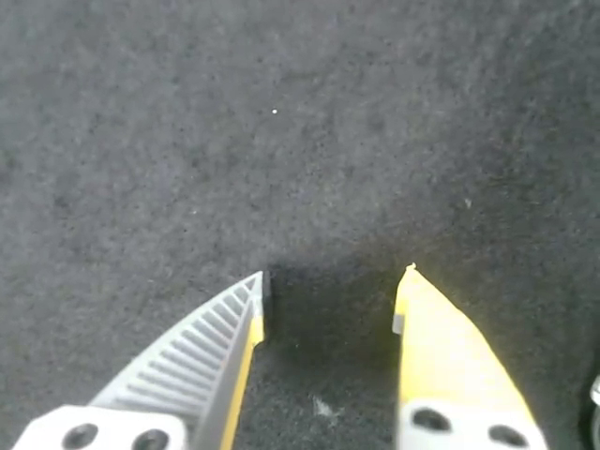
1. What's the distance to the surface at column 89, row 37 from the camera position? Give it in centimeters.
about 11.0 centimeters
2. what is distance of the surface at column 557, row 404 to the camera
Give it in centimeters.
about 13.7 centimeters
3. What's the z-distance of the surface at column 543, row 292 from the camera? Give it in centimeters.
about 12.8 centimeters
4. Check which of the surface at column 373, row 281 and the surface at column 512, row 434 is farther from the camera.
the surface at column 373, row 281
5. Could you estimate how far the surface at column 48, row 285 is from the camera? Give it in centimeters.
about 12.6 centimeters
